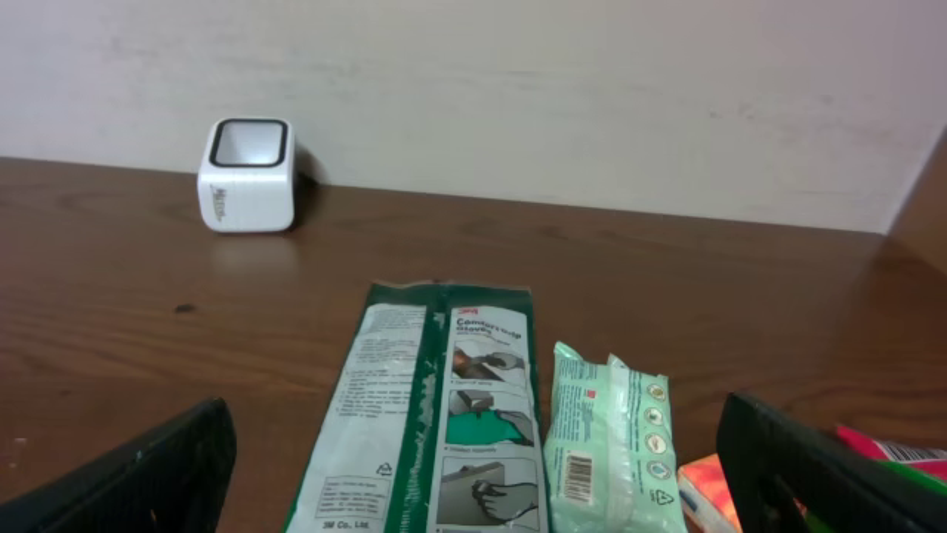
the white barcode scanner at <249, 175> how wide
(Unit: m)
Close to 0.090 m.
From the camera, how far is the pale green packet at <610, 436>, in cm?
28.4 cm.
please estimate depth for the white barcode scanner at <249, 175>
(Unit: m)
Around 0.458 m.
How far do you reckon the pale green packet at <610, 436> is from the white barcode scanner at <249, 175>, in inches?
Straight line: 15.3 in.
